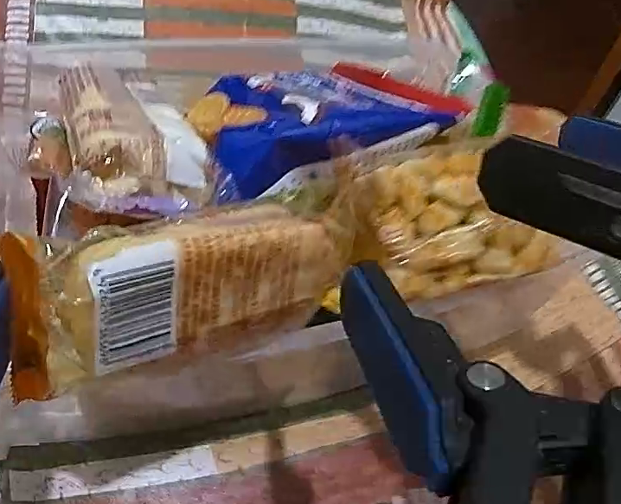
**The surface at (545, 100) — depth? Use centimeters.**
about 180.2 centimeters

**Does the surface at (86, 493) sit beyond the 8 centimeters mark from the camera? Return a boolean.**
true

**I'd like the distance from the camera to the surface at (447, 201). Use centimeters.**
about 16.9 centimeters

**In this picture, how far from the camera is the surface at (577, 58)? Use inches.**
about 71.8 inches

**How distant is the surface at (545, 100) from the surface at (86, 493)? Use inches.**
about 78.6 inches

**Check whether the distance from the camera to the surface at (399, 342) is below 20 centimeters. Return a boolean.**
true

